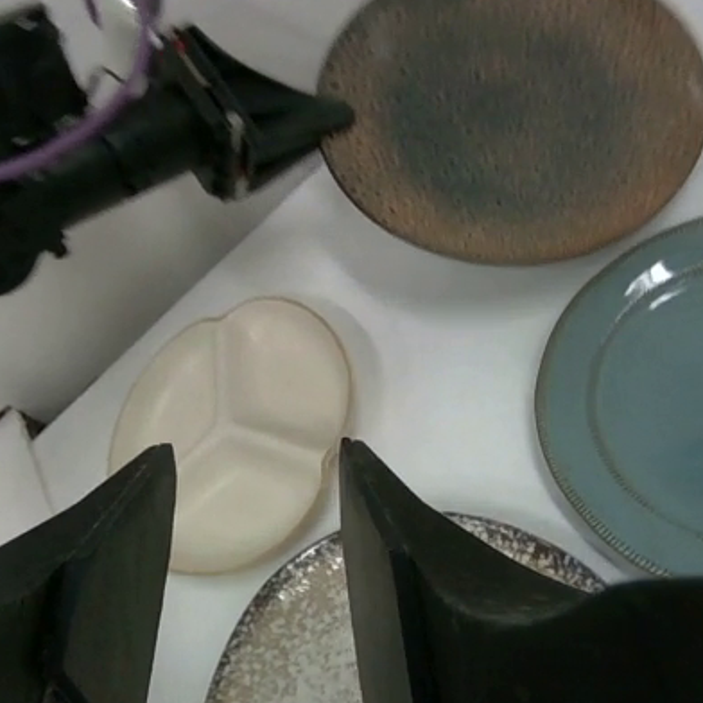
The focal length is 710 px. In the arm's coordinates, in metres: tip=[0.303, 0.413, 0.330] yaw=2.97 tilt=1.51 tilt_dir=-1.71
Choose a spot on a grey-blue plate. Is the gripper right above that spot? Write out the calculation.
Grey-blue plate: at (694, 382)
Going straight down, the gripper lands at: (549, 696)
Offset right in the picture ~ 0.112 m
Offset up in the picture ~ 0.145 m
Picture right, in the arm's axes = (cos(yaw), sin(yaw)) = (cos(2.97), sin(2.97)) = (-0.985, 0.171)
Picture up, in the arm's axes = (-sin(yaw), cos(yaw)) = (-0.171, -0.985)
Move = offset right * picture right + offset up * picture up = 0.112 * (-0.985, 0.171) + 0.145 * (-0.171, -0.985) = (-0.135, -0.124) m
Target = tip + move = (0.303, 0.413) + (-0.135, -0.124) = (0.168, 0.289) m
Length of the move = sqrt((-0.135)**2 + (-0.124)**2) = 0.183 m
Lined up (within 0.02 m)? 0.183 >= 0.02, so no
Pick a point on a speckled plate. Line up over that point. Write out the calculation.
Speckled plate: at (531, 95)
Going straight down, the gripper lands at: (549, 696)
Offset right in the picture ~ 0.080 m, after correcting for the viewing angle (in raw pixels, the point is left of the landing spot)
Offset up in the picture ~ 0.305 m
Picture right, in the arm's axes = (cos(yaw), sin(yaw)) = (cos(2.97), sin(2.97)) = (-0.985, 0.171)
Picture up, in the arm's axes = (-sin(yaw), cos(yaw)) = (-0.171, -0.985)
Move = offset right * picture right + offset up * picture up = 0.080 * (-0.985, 0.171) + 0.305 * (-0.171, -0.985) = (-0.131, -0.287) m
Target = tip + move = (0.303, 0.413) + (-0.131, -0.287) = (0.172, 0.126) m
Length of the move = sqrt((-0.131)**2 + (-0.287)**2) = 0.315 m
Already lined up (within 0.02 m)? 0.315 >= 0.02, so no
